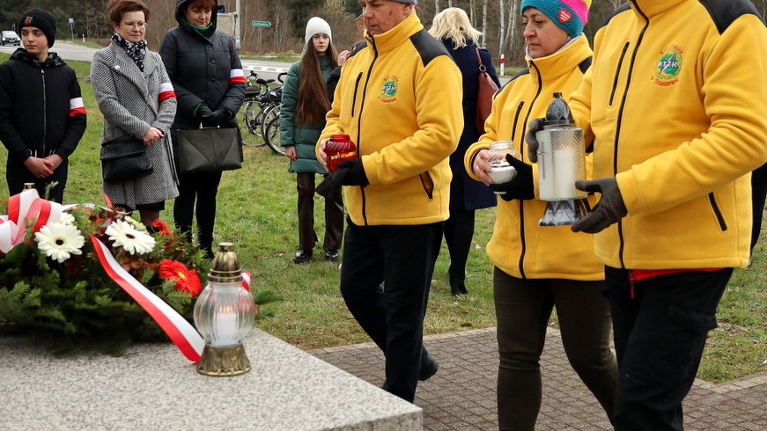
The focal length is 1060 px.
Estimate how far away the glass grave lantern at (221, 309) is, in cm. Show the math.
Edge pixels: (224, 242), (224, 376)
Physical span ~ 37.6 cm
Apparent span = 376 - 242 = 134 px
Depth = focal length * physical span / apparent span = 1060 * 37.6 / 134 = 297.4 cm
